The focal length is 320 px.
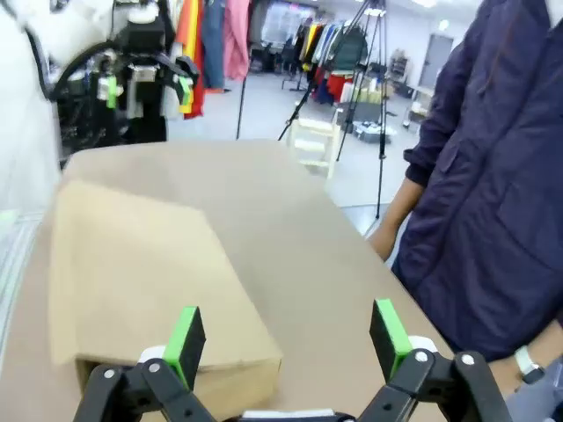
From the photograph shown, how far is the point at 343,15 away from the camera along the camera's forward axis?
4.809 meters

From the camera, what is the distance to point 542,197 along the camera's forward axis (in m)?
0.317

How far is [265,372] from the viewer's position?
10.74 inches

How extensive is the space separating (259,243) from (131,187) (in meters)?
0.304

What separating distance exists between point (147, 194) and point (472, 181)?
1.911ft

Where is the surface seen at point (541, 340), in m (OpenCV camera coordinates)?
(0.374, 0.178, 0.327)

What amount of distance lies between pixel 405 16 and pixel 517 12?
19.690ft

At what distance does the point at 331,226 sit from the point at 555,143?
1.364ft

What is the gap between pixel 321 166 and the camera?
2.725 m

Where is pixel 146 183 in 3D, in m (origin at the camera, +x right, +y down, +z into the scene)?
(-0.287, -0.072, 0.631)

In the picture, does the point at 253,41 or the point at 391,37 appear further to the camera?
the point at 391,37

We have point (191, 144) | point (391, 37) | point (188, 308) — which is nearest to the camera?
point (188, 308)

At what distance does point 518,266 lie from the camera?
0.350m

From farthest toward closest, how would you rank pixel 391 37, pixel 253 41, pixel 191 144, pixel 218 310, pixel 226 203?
pixel 391 37, pixel 253 41, pixel 191 144, pixel 226 203, pixel 218 310

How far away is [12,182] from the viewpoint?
127.7 cm

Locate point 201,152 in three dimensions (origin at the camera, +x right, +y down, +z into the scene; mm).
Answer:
(-204, -165, 783)

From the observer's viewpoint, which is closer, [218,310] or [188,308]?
[188,308]

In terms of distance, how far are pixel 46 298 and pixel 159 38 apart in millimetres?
403

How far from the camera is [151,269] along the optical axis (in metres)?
0.302

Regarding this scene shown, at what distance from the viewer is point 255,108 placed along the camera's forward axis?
3.924m

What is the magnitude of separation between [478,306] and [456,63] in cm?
41.1

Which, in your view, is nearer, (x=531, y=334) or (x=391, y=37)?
(x=531, y=334)

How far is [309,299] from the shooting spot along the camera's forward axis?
443mm
